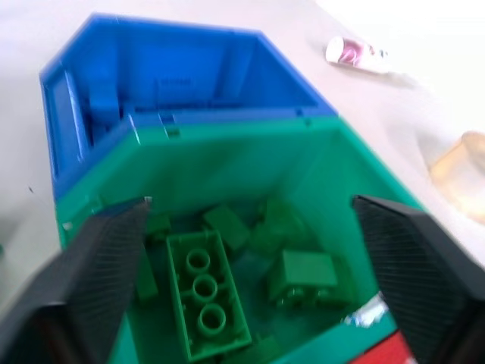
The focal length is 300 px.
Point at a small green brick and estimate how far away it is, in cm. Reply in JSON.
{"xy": [147, 290], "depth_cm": 15.4}
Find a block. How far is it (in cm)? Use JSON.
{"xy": [221, 219], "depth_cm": 19.4}
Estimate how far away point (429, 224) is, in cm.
7.0
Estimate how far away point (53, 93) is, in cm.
20.1
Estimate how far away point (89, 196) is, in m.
0.139
